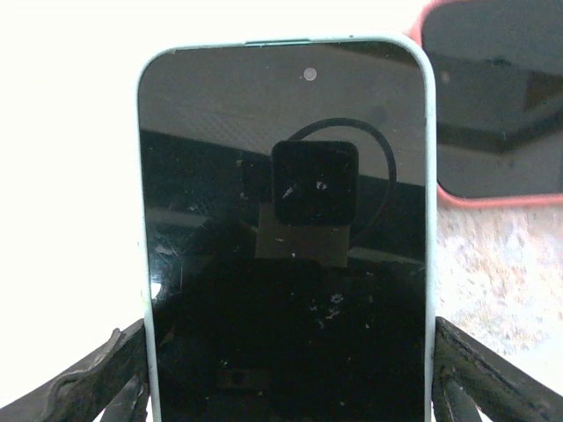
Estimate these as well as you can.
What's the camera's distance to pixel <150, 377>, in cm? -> About 8.8 cm
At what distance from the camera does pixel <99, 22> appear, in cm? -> About 14.7 cm
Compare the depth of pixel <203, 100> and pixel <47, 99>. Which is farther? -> Pixel <47, 99>
